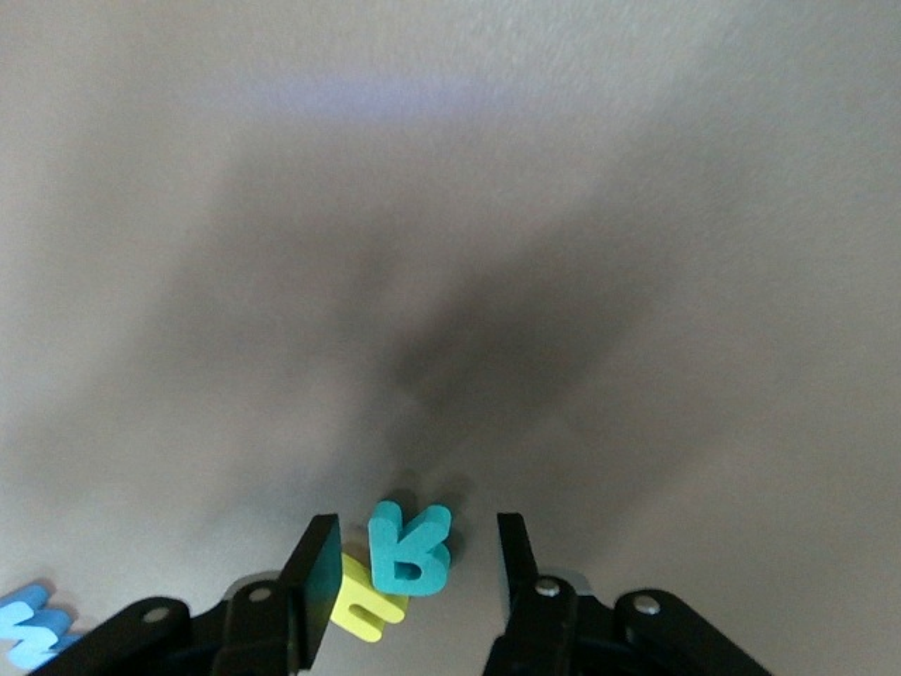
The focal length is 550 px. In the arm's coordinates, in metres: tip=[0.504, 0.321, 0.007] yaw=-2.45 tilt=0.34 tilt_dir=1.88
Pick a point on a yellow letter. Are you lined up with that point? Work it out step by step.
Yellow letter: at (359, 609)
Where the gripper would land: (421, 524)
Gap right in the picture ≈ -0.024 m
Gap up in the picture ≈ -0.045 m
Picture right, in the arm's axes = (cos(yaw), sin(yaw)) = (cos(-2.45), sin(-2.45)) = (-0.770, -0.638)
Picture up, in the arm's axes = (-sin(yaw), cos(yaw)) = (0.638, -0.770)
Move = gap right × picture right + gap up × picture up = -0.024 × (-0.770, -0.638) + (-0.045) × (0.638, -0.770) = (-0.010, 0.050) m
Target = tip + move = (0.504, 0.321) + (-0.010, 0.050) = (0.494, 0.371) m
Distance to move = √((-0.010)² + 0.050²) = 0.051 m
Lined up (within 0.02 m)? 0.051 ≥ 0.02, so no
